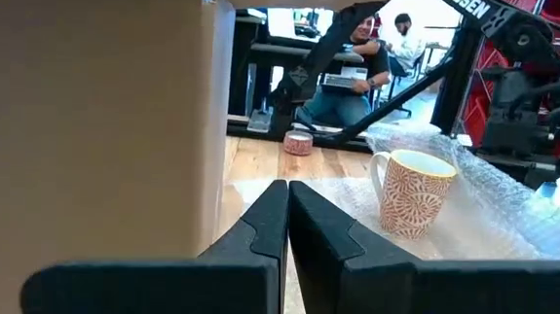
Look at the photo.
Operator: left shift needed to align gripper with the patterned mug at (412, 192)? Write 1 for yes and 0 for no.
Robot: 0
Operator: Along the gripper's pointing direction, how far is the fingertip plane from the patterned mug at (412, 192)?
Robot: approx. 0.261 m
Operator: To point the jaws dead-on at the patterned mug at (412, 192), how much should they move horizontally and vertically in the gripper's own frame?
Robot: 0.182 m right; 0.143 m down
